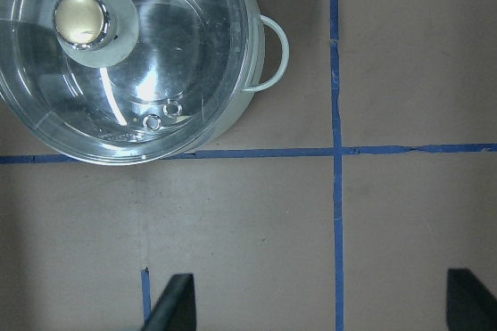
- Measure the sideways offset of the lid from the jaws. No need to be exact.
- About 0.14 m left.
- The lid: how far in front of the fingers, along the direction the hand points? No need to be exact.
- Around 0.18 m to go.
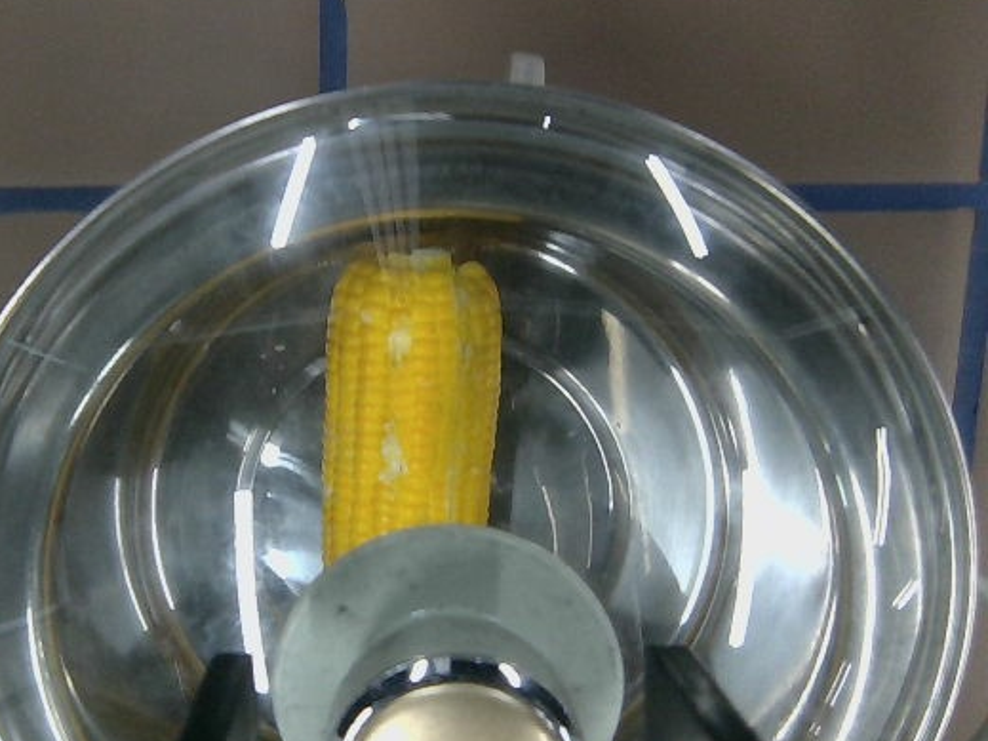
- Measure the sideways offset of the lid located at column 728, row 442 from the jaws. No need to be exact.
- About 0.10 m right.
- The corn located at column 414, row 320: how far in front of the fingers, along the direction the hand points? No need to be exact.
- Around 0.09 m to go.
